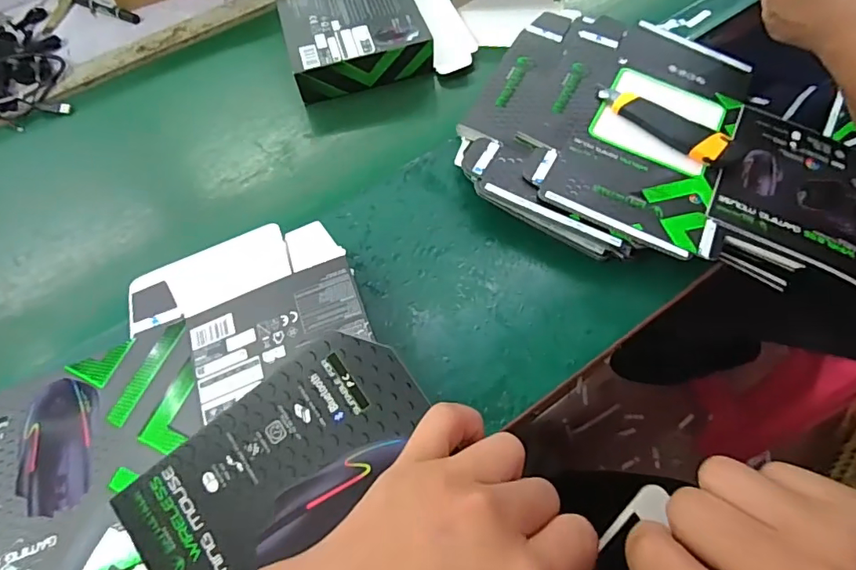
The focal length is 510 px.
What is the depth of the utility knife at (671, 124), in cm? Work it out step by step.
Edges: (597, 97), (725, 155)
Real size across the view ≈ 15.2 cm
Size in the image = √((725 - 597)² + (155 - 97)²) = 141 px
Depth = focal length × real size / size in the image = 510 × 15.2 / 141 = 55.0 cm
